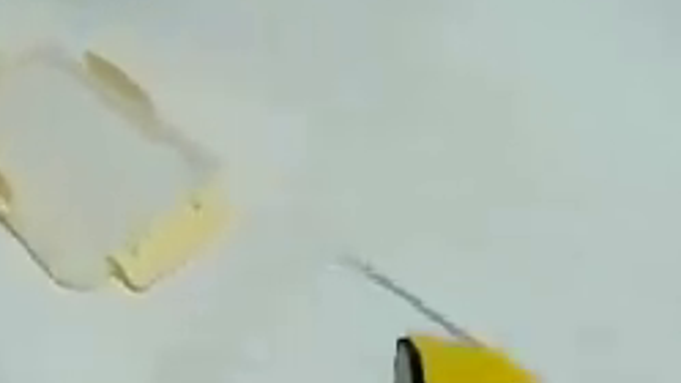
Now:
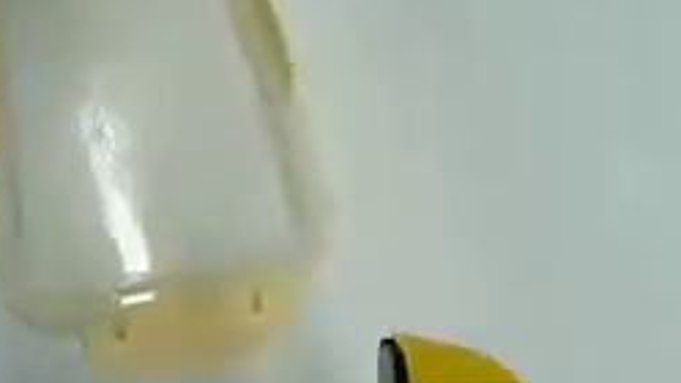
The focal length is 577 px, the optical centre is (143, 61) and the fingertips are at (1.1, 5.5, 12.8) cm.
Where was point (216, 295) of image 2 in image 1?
[175, 215]
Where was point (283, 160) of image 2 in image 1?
[170, 144]
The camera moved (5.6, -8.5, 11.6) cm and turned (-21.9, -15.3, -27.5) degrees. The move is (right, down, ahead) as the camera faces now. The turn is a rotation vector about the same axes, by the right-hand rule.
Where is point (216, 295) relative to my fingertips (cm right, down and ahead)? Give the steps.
In image 1: (175, 215)
Lens distortion: noticeable, but triangulation still works here
Corrected for the turn = (175, 215) rotated by (21.9, 15.3, 27.5) degrees = (304, 34)
Shift in y = 34 - 295 = -261 px
Pixels from centre = 34 - 61 = -27 px
Depth = (focal length * move down - pixels from centre * move ahead) / shift = (577 * (-8.5) - (-27) * 11.6) / (-261) = (-4904.5 - (-313.2)) / (-261) = -4591.3 / (-261) = 17.6 cm
Right of the camera ≈ 2.4 cm
Down from the camera ≈ 7.6 cm
From the fingertips = (right, down, depth) - fingertips = (2.4, 7.6, 17.6) - (1.1, 5.5, 12.8) = (1.3, 2.1, 4.8) cm
Would the fingertips close on that exact spot? no
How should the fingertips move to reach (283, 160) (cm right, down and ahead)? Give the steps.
In image 1: (170, 144)
Lens distortion: small
Corrected for the turn = (170, 144) rotated by (21.9, 15.3, 27.5) degrees = (337, -31)
Shift in y = -31 - 160 = -191 px
Pixels from centre = -31 - 61 = -92 px
Depth = (focal length * move down - pixels from centre * move ahead) / shift = (577 * (-8.5) - (-92) * 11.6) / (-191) = (-4904.5 - (-1067.2)) / (-191) = -3837.3 / (-191) = 20.1 cm
Right of the camera = (x - centre x) * depth / focal length = (283 - 143) * 20.1 / 577 = 4.9 cm
Down from the camera = (y - centre y) * depth / focal length = (160 - 61) * 20.1 / 577 = 3.4 cm
From the fingertips = (right, down, depth) - fingertips = (4.9, 3.4, 20.1) - (1.1, 5.5, 12.8) = (3.8, -2.1, 7.3) cm
Would the fingertips close on that exact spot? no
